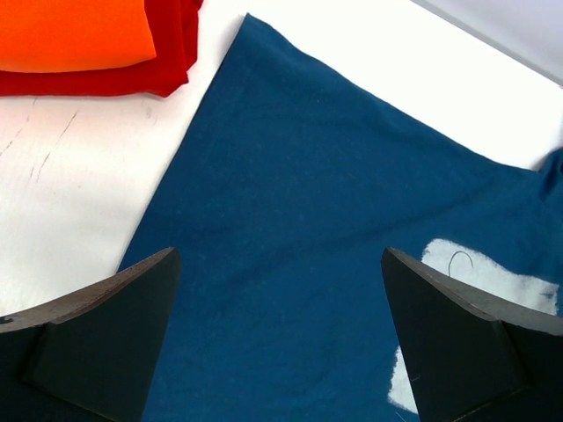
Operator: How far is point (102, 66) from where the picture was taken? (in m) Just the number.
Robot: 0.235
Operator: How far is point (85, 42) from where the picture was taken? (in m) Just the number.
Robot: 0.218
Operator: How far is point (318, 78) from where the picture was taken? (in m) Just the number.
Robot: 0.348
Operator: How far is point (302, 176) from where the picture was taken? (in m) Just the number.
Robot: 0.326
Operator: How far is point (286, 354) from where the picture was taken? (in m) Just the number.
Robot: 0.295
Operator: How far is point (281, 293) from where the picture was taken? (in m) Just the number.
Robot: 0.302
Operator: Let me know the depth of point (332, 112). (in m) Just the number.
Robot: 0.348
